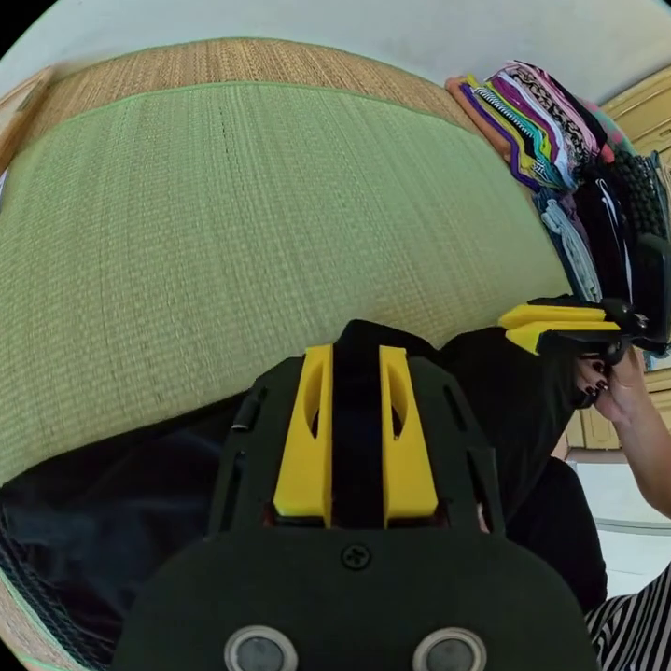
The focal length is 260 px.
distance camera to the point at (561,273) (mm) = 650
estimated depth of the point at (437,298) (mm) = 395
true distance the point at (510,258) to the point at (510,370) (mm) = 318
